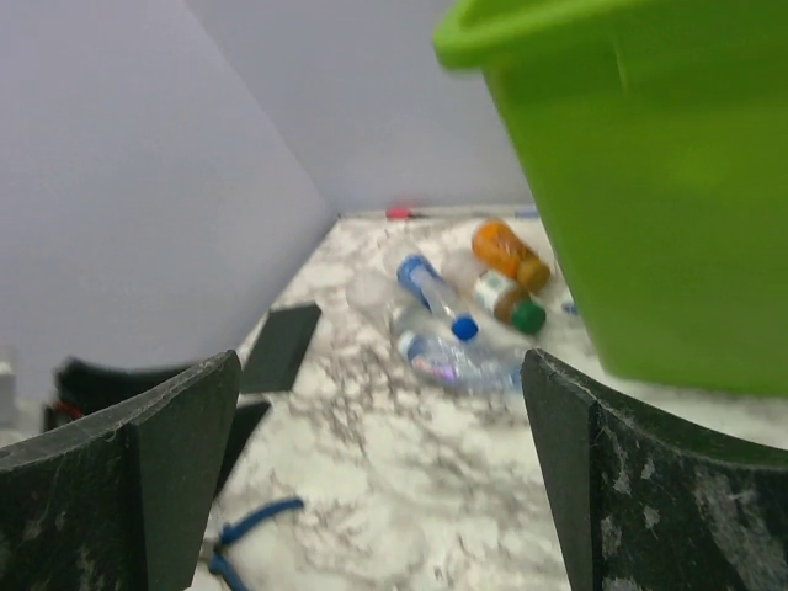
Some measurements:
Prompt: To be at the marble @ (x=416, y=477), must the bin @ (x=644, y=107) go farther from the camera or closer to it?
Response: farther

Prompt: With the bin @ (x=644, y=107) as the reference, is the marble @ (x=416, y=477) down or up on screen?
Response: down

Prompt: Would a finger opening of 3 centimetres be wide enough for the bottle @ (x=499, y=294)?
Response: no

Prompt: To get the bottle @ (x=499, y=294) over to the bin @ (x=644, y=107), would it have to move closer to the camera or farther from the camera?
Response: closer

Prompt: To head to the bin @ (x=644, y=107), should the bottle @ (x=499, y=294) move down or up in the image?
Response: up

Prompt: In terms of the image's left and right, which way does the marble @ (x=416, y=477) go to reach the bin @ (x=644, y=107)?
Response: right

Prompt: Reply with right or left: which side of the bottle @ (x=499, y=294) is the bin @ (x=644, y=107) on in the image?
Response: right

